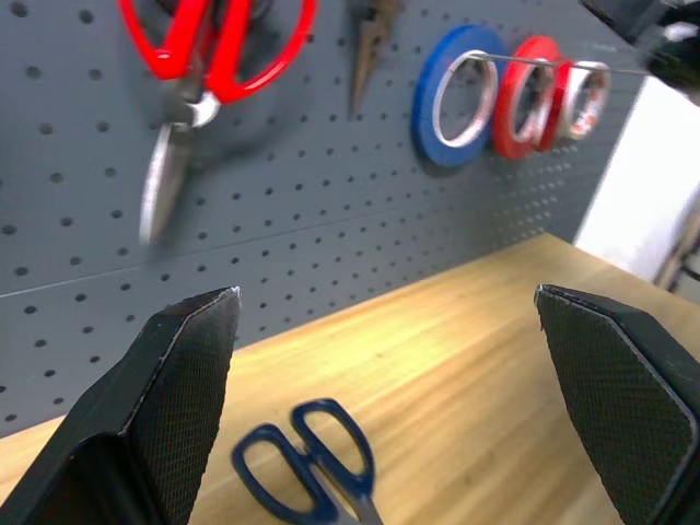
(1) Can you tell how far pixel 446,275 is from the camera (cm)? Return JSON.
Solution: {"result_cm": 50.6}
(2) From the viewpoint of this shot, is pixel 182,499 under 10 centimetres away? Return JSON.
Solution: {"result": true}
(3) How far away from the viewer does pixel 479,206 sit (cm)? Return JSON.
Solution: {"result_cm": 48.8}
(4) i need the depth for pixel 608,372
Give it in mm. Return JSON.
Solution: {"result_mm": 76}
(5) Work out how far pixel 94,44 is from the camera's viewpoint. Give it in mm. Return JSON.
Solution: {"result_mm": 198}
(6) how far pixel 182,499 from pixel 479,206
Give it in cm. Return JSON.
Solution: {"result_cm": 46.6}
